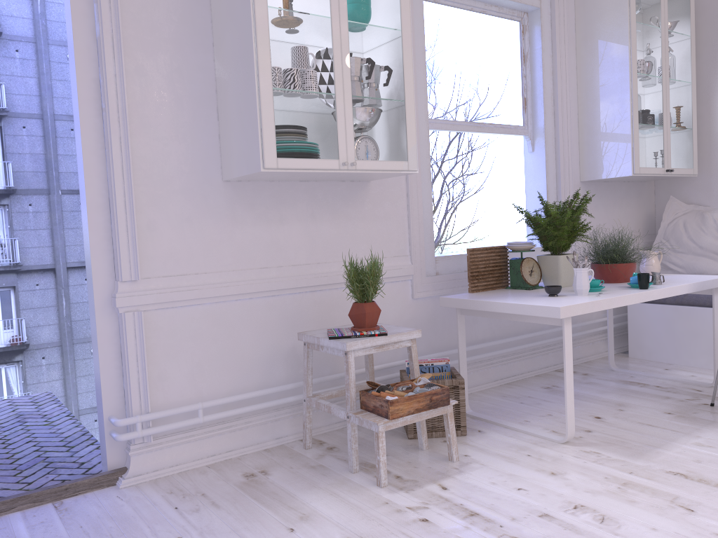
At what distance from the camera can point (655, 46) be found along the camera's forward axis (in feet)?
13.4

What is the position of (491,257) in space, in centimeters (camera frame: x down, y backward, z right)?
(-6, -335, 71)

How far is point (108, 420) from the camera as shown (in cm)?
257

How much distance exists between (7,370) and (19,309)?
0.53 metres

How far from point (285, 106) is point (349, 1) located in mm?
590

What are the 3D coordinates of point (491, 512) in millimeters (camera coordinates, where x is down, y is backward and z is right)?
(828, -2113, 452)

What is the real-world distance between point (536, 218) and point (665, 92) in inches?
65.9

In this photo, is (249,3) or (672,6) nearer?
(249,3)

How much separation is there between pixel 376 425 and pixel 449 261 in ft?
4.91

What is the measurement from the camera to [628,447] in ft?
8.65

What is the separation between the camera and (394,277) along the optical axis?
334cm

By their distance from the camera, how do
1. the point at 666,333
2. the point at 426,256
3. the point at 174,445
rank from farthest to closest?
the point at 666,333 > the point at 426,256 > the point at 174,445

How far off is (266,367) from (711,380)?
2591mm

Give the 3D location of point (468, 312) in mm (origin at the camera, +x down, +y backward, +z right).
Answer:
(219, -3155, 553)

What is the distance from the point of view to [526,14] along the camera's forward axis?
413 centimetres

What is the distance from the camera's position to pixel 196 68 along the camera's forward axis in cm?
271

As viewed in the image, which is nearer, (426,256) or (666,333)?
(426,256)

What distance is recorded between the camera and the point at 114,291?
256 centimetres

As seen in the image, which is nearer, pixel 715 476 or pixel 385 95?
pixel 715 476

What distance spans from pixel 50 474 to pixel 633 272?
9.51ft

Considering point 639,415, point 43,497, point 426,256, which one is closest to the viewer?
point 43,497

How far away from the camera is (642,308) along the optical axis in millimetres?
4201

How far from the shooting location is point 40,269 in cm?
538
